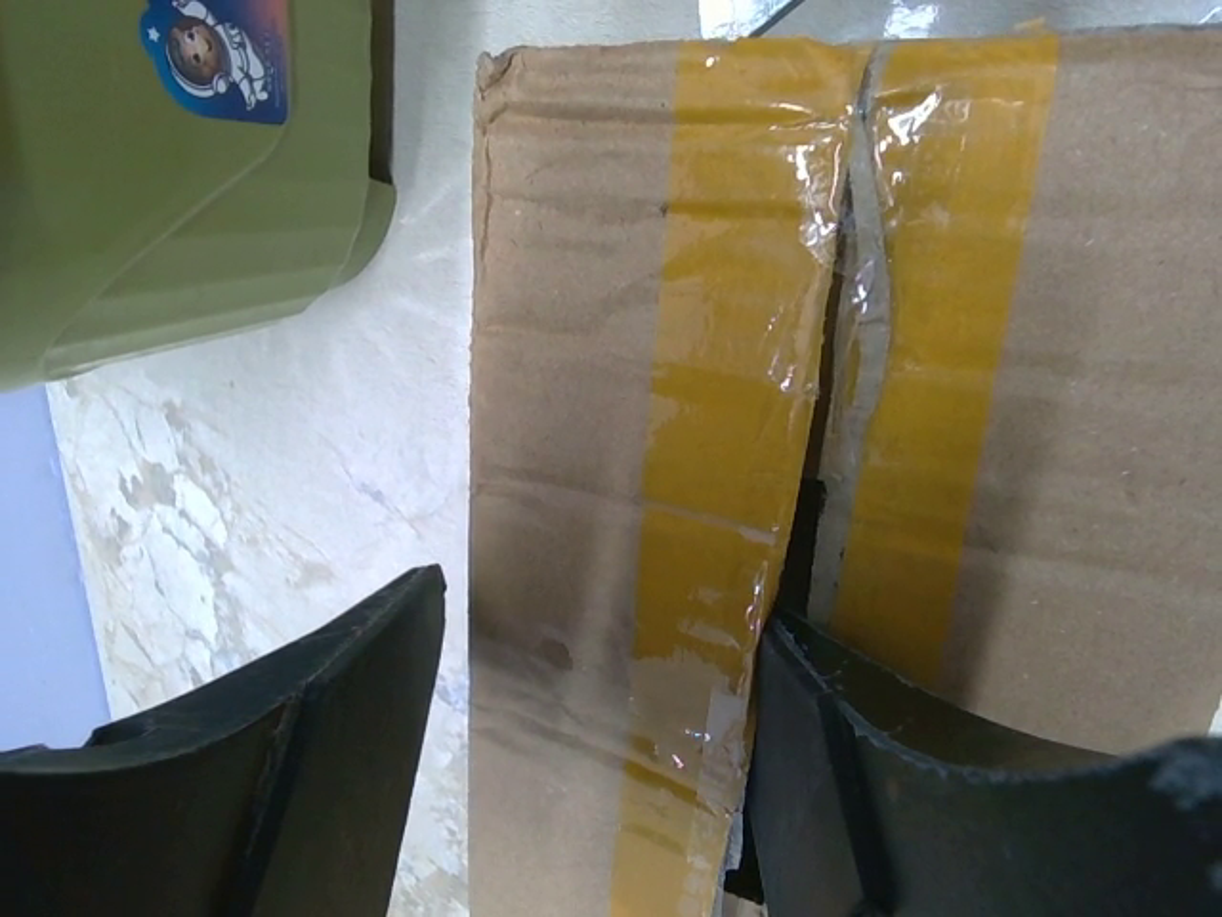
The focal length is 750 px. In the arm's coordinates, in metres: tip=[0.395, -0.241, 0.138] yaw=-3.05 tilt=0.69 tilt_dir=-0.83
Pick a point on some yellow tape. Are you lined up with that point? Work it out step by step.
Yellow tape: at (760, 106)
Going straight down, the gripper lands at: (582, 587)
Error right in the picture: about 0.032 m
Error up in the picture: about 0.084 m
Picture right, in the arm's axes = (cos(yaw), sin(yaw)) = (cos(-3.05), sin(-3.05)) = (-0.996, -0.091)
Picture up, in the arm's axes = (-sin(yaw), cos(yaw)) = (0.091, -0.996)
Move = error right * picture right + error up * picture up = 0.032 * (-0.996, -0.091) + 0.084 * (0.091, -0.996) = (-0.024, -0.087) m
Goal = tip + move = (0.395, -0.241) + (-0.024, -0.087) = (0.371, -0.328) m
Distance to move = sqrt((-0.024)^2 + (-0.087)^2) = 0.090 m
Lined up (within 0.02 m)? 0.090 >= 0.02, so no
